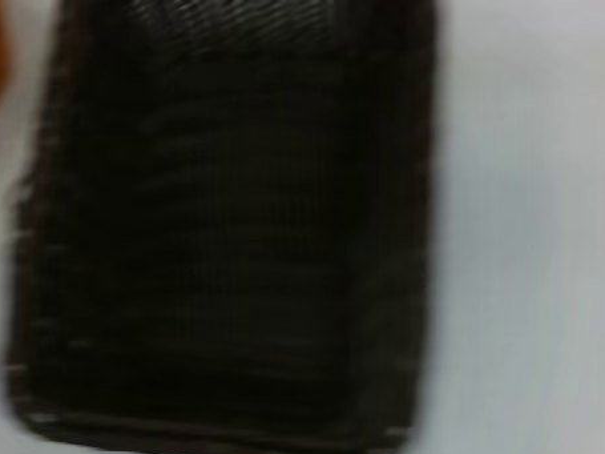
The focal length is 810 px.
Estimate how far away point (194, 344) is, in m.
0.504
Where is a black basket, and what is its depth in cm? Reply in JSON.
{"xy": [224, 246], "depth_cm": 52.1}
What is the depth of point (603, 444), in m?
0.450
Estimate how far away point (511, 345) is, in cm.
47.4
